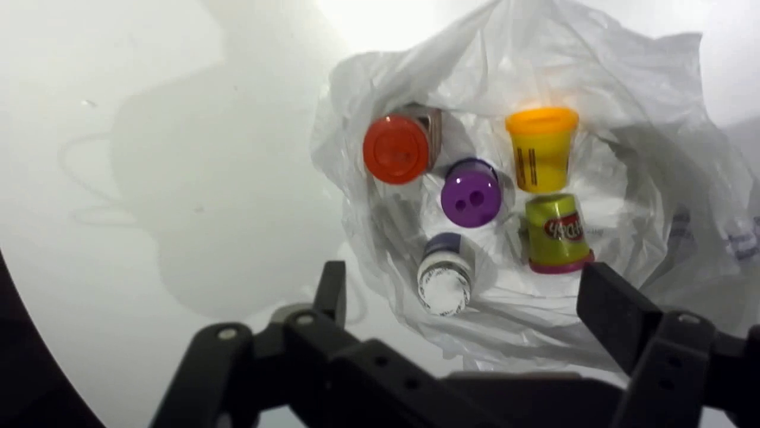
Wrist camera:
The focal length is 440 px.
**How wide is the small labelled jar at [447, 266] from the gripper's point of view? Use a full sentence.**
The real width of the small labelled jar at [447, 266] is roughly 0.043 meters.

